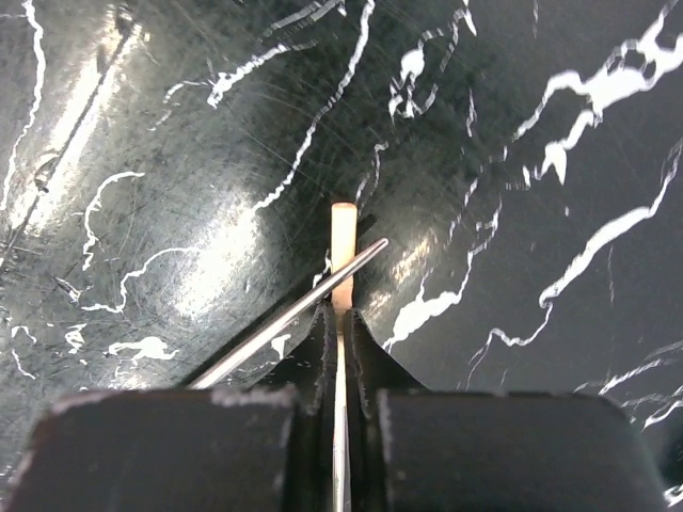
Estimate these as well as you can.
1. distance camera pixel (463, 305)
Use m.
0.156
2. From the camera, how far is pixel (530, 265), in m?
0.151
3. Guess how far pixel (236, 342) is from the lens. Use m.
0.154
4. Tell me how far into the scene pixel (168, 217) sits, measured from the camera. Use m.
0.134
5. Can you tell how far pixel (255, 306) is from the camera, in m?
0.149
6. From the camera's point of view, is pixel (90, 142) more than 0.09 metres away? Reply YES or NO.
YES.
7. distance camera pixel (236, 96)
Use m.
0.121
